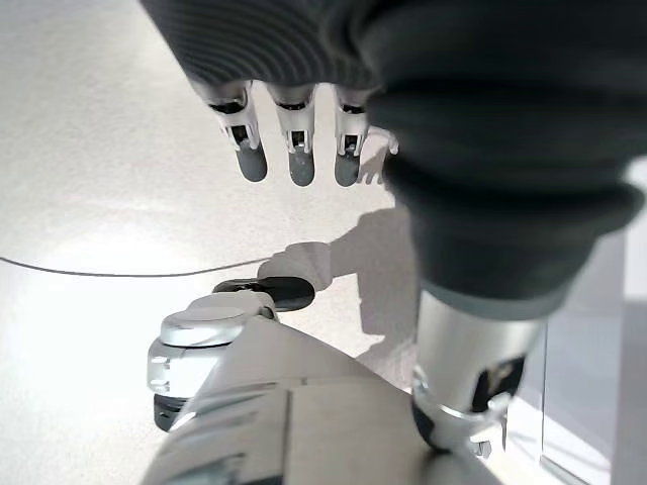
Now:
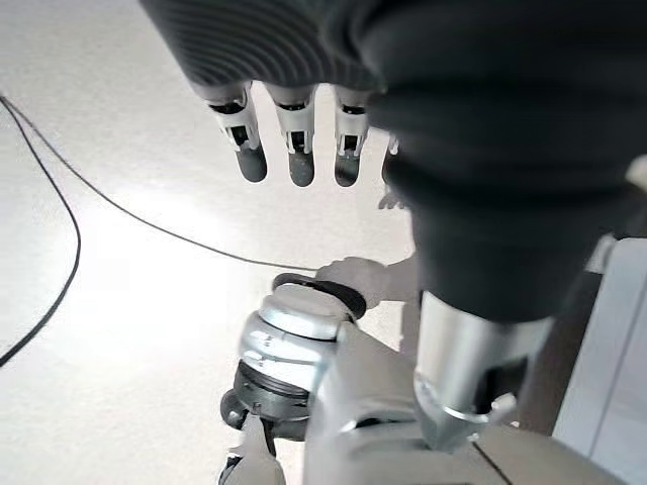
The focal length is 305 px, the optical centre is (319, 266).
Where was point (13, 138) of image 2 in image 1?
out of view
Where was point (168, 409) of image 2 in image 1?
[143, 452]
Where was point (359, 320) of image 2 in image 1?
[307, 307]
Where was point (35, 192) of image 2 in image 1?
out of view
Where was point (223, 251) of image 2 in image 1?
[150, 278]
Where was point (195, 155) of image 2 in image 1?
[87, 189]
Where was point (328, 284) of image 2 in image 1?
[269, 280]
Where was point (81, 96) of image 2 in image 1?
out of view
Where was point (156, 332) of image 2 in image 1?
[105, 382]
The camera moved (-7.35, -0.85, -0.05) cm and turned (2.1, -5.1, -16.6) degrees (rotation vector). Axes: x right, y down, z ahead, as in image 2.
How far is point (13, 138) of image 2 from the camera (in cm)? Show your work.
Same point in image 1: out of view, so can't triangulate
Estimated depth ≈ 57.2 cm
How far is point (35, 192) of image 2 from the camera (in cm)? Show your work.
Same point in image 1: out of view, so can't triangulate
Estimated depth ≈ 57.5 cm
